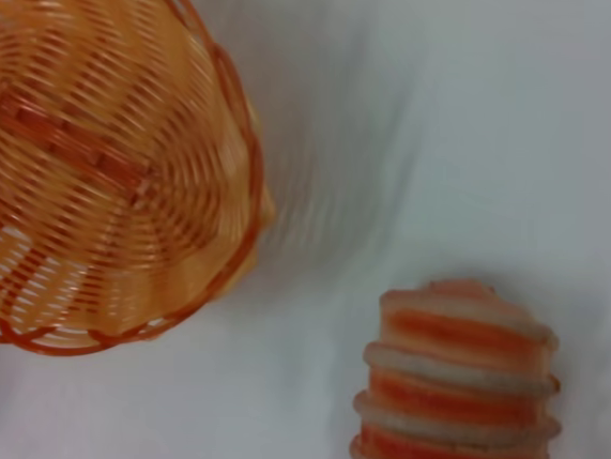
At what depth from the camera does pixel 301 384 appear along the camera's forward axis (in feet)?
0.78

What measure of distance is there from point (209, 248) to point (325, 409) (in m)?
0.07

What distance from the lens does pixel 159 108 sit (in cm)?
25.3

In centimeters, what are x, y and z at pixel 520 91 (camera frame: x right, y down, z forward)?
(7.4, -4.8, 22.4)

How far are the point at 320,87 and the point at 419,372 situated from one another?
111 millimetres

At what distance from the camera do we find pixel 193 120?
9.75 inches

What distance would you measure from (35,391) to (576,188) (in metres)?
0.22

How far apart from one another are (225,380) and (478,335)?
0.334ft

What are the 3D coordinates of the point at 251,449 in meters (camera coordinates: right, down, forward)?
(-0.020, 0.082, 0.242)

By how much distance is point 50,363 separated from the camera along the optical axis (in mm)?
266

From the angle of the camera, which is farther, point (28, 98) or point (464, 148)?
point (28, 98)

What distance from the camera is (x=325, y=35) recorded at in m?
0.24

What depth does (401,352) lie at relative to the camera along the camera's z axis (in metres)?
0.20

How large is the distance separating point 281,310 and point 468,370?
78 millimetres

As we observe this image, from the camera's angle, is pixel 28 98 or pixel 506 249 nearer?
pixel 506 249

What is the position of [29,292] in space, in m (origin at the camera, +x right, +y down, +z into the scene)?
(-0.102, 0.023, 0.244)

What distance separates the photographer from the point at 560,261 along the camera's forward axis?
0.22m

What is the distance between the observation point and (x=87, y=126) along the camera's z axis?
262 millimetres

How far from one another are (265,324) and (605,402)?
0.390 feet

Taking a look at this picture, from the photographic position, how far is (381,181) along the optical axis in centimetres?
23.5

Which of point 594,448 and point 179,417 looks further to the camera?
point 179,417
